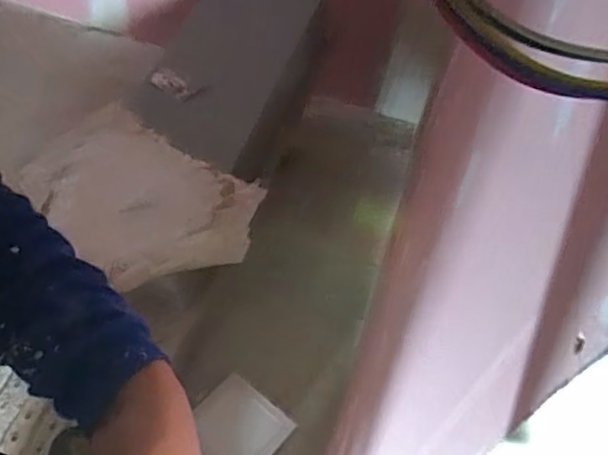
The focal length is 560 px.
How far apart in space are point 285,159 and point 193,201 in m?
0.516

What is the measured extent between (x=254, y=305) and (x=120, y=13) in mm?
1475

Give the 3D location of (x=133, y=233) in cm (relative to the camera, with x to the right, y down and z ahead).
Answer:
(-37.1, 1.5, 122.4)

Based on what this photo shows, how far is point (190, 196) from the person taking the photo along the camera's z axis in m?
1.257

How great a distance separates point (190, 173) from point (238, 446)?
665 mm

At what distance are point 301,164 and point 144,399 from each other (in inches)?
57.67

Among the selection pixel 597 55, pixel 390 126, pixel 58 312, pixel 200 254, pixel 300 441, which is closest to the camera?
pixel 597 55

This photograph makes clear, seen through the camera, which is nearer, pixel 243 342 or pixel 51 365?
pixel 51 365

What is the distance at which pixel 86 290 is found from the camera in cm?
33.4

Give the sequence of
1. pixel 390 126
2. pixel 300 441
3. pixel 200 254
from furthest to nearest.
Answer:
pixel 390 126
pixel 300 441
pixel 200 254

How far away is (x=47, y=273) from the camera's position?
33.0 centimetres

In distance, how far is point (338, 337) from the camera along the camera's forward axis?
1.413m

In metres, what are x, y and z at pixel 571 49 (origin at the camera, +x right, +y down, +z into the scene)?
(0.109, -0.073, 0.228)

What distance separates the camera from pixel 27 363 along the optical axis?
32.5 cm

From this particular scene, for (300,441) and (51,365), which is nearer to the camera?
(51,365)

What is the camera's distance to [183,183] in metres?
1.289

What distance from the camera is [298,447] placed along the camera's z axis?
4.341ft

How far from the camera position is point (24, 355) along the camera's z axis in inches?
12.74

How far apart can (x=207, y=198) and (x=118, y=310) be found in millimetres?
933

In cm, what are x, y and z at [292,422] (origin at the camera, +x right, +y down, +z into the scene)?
(-2.8, 48.4, 135.5)

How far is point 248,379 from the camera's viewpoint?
1397mm

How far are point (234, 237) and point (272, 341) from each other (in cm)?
34.6

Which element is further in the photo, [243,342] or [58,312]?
[243,342]
